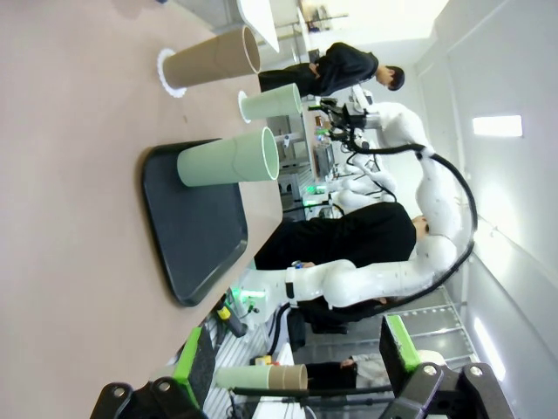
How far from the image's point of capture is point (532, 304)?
2110mm

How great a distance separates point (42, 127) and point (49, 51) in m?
0.093

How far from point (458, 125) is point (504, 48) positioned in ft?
4.874

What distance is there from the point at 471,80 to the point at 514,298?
2368 millimetres

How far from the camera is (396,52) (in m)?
4.035

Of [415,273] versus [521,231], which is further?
[521,231]

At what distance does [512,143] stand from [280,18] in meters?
2.952

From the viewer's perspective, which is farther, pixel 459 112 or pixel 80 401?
pixel 459 112

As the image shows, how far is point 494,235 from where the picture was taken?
112.00 inches

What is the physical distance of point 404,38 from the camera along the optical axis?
3.653 metres

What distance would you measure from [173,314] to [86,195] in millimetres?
231

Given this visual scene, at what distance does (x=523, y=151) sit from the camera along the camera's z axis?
2151 mm

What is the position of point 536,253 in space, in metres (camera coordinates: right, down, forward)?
(2.224, 0.327, 2.070)

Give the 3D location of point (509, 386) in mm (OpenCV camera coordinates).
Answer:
(2411, 1774, 2313)

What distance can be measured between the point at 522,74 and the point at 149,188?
9.538 ft

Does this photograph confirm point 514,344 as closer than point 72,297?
No

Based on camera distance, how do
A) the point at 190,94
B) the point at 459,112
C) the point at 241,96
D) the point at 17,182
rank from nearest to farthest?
the point at 17,182
the point at 190,94
the point at 241,96
the point at 459,112

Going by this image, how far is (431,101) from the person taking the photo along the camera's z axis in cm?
421.5

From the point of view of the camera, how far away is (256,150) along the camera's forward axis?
18.33 inches

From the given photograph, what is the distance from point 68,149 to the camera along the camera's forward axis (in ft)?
0.977

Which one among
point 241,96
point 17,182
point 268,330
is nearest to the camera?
point 17,182

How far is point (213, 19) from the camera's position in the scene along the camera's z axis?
1189 millimetres

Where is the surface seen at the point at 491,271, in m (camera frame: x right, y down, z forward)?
(2.369, 0.616, 2.940)
